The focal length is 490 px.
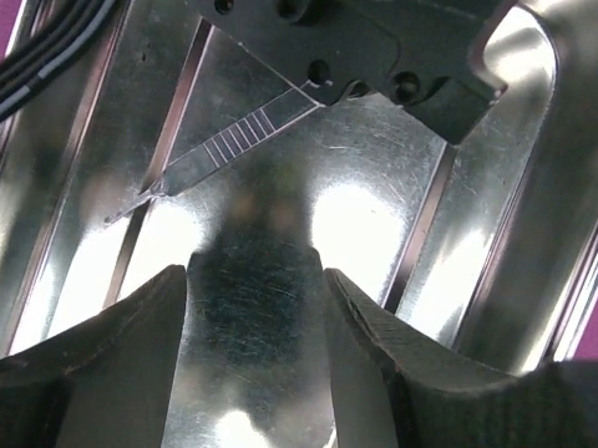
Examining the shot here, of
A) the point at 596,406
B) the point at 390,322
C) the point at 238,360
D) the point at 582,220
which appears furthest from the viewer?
the point at 238,360

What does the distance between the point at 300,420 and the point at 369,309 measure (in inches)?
3.21

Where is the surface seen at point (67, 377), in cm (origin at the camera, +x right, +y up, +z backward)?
(-3.2, -2.1, -6.5)

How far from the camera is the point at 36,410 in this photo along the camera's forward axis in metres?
0.055

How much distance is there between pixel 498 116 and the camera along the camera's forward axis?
165 millimetres

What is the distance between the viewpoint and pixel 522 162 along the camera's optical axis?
0.167 m

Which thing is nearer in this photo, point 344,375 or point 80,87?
point 344,375

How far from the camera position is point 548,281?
15.1 centimetres

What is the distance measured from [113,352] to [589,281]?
0.406 ft

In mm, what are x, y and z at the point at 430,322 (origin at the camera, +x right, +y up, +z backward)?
(45, -34, -170)

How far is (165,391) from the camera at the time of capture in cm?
12.3

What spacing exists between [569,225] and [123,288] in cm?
14.2

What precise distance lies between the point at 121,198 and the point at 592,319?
6.59 inches

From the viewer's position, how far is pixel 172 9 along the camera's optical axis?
152 millimetres

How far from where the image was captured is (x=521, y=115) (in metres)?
0.165

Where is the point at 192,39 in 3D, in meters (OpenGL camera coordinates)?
(-0.035, 0.060, -0.154)

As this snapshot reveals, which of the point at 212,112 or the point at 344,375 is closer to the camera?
the point at 344,375

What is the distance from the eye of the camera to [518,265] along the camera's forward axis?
164 mm

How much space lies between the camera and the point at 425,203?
6.52 inches

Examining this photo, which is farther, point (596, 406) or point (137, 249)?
point (137, 249)

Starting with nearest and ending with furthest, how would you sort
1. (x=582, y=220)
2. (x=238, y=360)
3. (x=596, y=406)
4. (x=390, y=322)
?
1. (x=596, y=406)
2. (x=390, y=322)
3. (x=582, y=220)
4. (x=238, y=360)

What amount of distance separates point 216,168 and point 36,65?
0.065m

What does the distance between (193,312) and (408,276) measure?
0.242ft
